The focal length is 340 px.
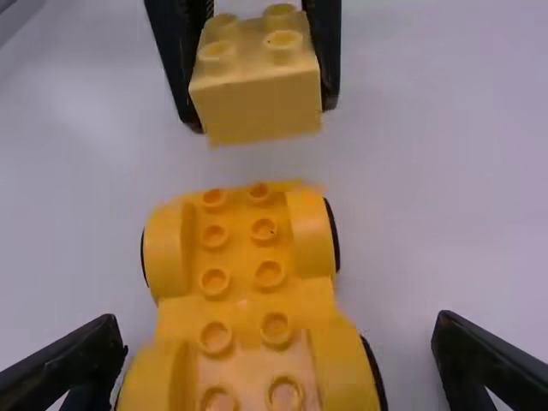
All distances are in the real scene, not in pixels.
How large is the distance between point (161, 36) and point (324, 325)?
8.3 cm

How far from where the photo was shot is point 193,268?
0.104 m

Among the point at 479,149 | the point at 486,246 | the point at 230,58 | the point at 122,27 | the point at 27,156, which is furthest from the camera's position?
the point at 122,27

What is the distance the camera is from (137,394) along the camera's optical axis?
0.073 metres

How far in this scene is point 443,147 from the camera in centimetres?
16.1

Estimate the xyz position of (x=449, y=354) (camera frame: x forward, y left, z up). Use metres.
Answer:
(0.085, -0.045, -0.037)

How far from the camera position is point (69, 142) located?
0.187m

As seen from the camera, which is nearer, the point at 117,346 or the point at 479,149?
the point at 117,346

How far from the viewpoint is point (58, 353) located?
0.071 meters

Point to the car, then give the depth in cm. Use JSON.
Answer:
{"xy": [244, 300], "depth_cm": 9.7}

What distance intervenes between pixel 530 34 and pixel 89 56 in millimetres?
314

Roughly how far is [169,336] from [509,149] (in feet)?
0.546

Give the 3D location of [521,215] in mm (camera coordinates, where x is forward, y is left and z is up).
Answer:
(133, -99, -2)

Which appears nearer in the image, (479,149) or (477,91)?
(479,149)

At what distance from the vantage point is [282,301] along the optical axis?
0.096 meters

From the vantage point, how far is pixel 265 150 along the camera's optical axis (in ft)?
0.556

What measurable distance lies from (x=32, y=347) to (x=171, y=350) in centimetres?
6.9

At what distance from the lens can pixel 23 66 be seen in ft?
0.823
